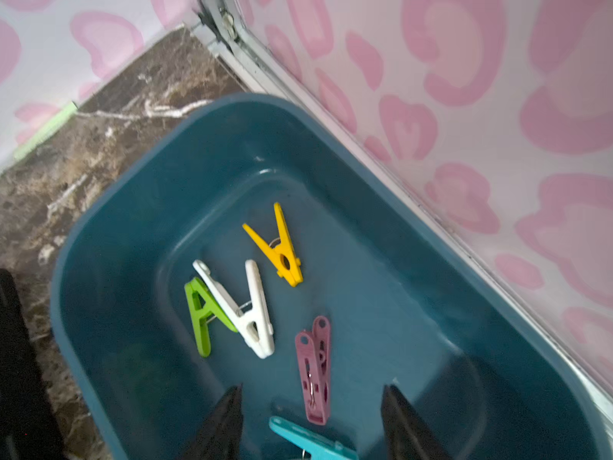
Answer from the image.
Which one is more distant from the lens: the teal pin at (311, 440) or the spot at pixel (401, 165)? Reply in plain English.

Probably the spot at pixel (401, 165).

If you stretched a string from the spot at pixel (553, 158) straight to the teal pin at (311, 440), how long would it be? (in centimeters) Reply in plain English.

Around 18.5 centimeters.

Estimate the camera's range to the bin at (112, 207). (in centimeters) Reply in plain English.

Approximately 14.5 centimeters.

